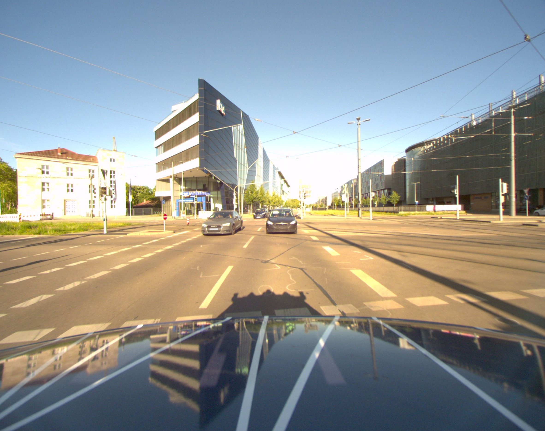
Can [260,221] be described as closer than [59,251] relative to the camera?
No

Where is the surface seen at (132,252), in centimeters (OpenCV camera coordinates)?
(-576, 148, 845)

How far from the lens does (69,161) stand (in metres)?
43.6

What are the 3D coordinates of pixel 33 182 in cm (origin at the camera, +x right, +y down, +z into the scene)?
(-4773, -655, 4026)

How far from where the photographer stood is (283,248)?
8.60 m

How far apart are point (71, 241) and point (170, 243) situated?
21.9ft

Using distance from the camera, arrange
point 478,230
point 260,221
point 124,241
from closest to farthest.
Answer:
1. point 124,241
2. point 478,230
3. point 260,221

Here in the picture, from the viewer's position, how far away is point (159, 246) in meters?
9.50

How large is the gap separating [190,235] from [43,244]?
7448mm

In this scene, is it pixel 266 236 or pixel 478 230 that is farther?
pixel 478 230

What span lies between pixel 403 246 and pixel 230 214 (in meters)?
9.19

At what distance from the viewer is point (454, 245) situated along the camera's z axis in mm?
8812

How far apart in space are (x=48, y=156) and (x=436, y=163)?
10548 cm

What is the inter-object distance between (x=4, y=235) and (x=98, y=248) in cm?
1131

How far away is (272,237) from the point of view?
1142 cm

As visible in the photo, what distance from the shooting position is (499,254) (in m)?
7.03

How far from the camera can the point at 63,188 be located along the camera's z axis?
142ft

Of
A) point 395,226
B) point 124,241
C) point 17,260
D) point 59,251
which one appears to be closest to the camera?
point 17,260

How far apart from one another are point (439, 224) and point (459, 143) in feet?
195

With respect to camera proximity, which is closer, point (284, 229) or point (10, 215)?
point (284, 229)

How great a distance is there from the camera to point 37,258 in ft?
25.6

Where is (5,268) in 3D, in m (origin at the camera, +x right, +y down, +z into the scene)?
(-8.54, 1.68, 6.50)

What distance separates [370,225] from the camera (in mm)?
17871
